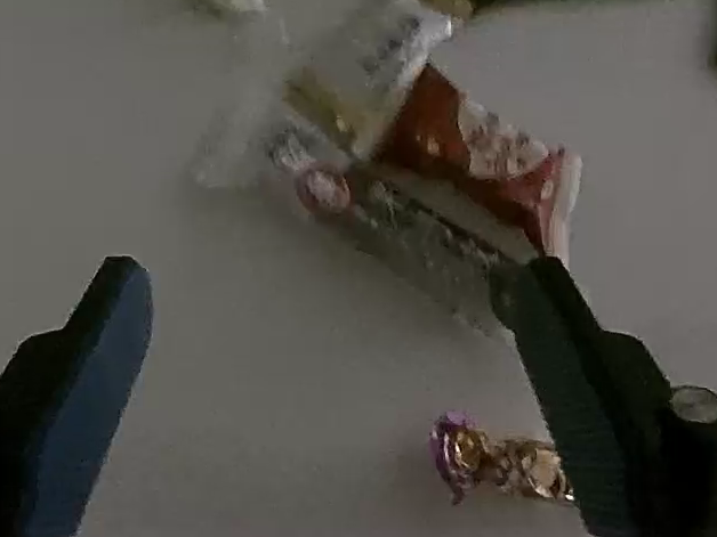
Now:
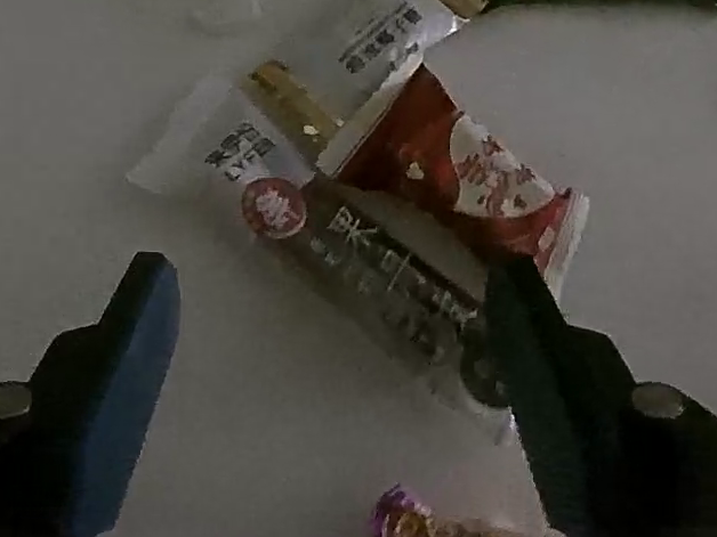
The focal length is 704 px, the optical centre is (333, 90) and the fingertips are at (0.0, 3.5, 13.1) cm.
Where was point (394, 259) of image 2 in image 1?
[425, 218]
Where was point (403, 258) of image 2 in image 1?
[432, 217]
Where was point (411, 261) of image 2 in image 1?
[439, 219]
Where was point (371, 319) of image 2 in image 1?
[412, 269]
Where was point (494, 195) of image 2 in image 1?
[500, 158]
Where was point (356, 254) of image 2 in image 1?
[394, 217]
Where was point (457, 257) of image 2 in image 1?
[475, 213]
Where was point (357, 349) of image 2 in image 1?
[403, 294]
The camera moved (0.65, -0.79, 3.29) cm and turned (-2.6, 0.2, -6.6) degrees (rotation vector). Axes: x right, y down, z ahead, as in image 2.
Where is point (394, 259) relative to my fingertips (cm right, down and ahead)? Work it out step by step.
Match in image 1: (425, 218)
Lens distortion: small
Without the rotation = (425, 218) rotated by (2.6, -0.2, 6.6) degrees = (408, 195)
Parallax in y = 195 - 259 = -64 px
Pixels from centre = 195 - 90 = 105 px
Depth = (focal length * move down - pixels from centre * move ahead) / parallax = (704 * (-0.79) - 105 * 3.29) / (-64) = (-556.16 - 345.45) / (-64) = -901.61 / (-64) = 14.1 cm
Right of the camera = (x - centre x) * depth / focal length = (394 - 333) * 14.1 / 704 = 1.2 cm
Down from the camera = (y - centre y) * depth / focal length = (259 - 90) * 14.1 / 704 = 3.4 cm
From the fingertips = (right, down, depth) - fingertips = (1.2, 3.4, 14.1) - (0.0, 3.5, 13.1) = (1.2, -0.1, 1.0) cm
Between the fingers? maybe
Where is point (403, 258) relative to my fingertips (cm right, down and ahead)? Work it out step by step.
Match in image 1: (432, 217)
Lens distortion: small
Without the rotation = (432, 217) rotated by (2.6, -0.2, 6.6) degrees = (415, 195)
Parallax in y = 195 - 258 = -63 px
Pixels from centre = 195 - 90 = 105 px
Depth = (focal length * move down - pixels from centre * move ahead) / parallax = (704 * (-0.79) - 105 * 3.29) / (-63) = (-556.16 - 345.45) / (-63) = -901.61 / (-63) = 14.3 cm
Right of the camera = (x - centre x) * depth / focal length = (403 - 333) * 14.3 / 704 = 1.4 cm
Down from the camera = (y - centre y) * depth / focal length = (258 - 90) * 14.3 / 704 = 3.4 cm
From the fingertips = (right, down, depth) - fingertips = (1.4, 3.4, 14.3) - (0.0, 3.5, 13.1) = (1.4, -0.1, 1.2) cm
Between the fingers? maybe
